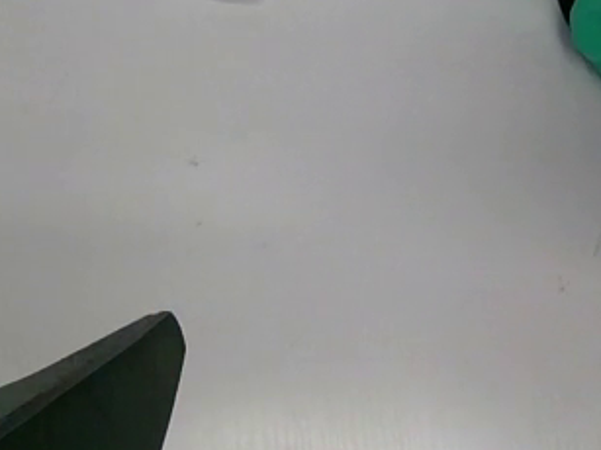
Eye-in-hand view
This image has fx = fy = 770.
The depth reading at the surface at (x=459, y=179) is 43.1 cm.
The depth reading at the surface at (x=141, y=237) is 38.8 cm.
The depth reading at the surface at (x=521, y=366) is 39.9 cm.
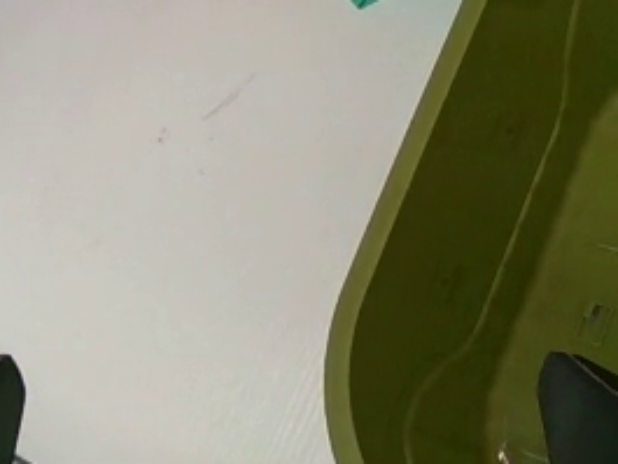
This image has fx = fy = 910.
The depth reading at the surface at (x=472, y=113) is 30.8 cm.
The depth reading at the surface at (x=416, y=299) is 30.7 cm.
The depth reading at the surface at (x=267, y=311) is 48.2 cm.
